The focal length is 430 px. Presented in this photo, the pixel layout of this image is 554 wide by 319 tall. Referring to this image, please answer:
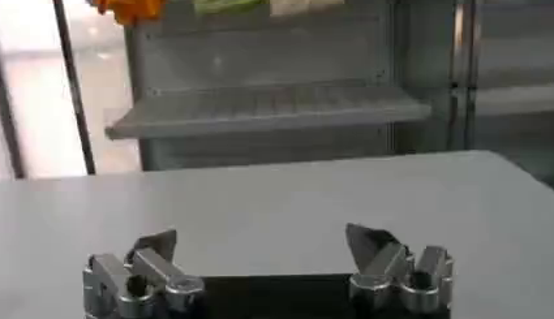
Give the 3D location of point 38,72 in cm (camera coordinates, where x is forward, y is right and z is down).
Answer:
(174.0, -100.1, -36.5)

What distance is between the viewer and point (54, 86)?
5.752ft

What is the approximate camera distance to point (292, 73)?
150.5cm

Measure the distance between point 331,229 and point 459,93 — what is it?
0.741 m

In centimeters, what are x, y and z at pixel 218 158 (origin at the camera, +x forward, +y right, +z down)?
(156.9, -21.6, -0.5)

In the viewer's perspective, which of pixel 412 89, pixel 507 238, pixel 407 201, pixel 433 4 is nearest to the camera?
pixel 507 238

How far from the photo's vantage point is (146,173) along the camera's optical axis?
65.2cm

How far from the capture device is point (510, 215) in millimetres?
472

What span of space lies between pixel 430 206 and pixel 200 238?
0.262m

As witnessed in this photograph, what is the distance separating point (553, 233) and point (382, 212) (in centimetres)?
16.2

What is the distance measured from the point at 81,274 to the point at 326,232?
0.248m

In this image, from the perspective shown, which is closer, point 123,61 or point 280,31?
point 280,31

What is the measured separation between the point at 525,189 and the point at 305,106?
2.565 ft

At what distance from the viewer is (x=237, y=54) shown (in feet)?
4.861

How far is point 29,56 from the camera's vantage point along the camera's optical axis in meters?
1.720

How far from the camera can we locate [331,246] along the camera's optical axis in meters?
0.432

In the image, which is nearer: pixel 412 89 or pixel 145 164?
pixel 412 89

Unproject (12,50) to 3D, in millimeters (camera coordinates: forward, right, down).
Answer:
(1717, -1103, -455)

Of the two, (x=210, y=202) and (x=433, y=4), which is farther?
(x=433, y=4)

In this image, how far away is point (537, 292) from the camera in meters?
0.351

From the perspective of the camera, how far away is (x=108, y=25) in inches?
64.99

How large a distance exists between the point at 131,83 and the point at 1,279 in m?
1.205

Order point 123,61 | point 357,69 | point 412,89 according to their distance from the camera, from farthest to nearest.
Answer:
1. point 123,61
2. point 357,69
3. point 412,89
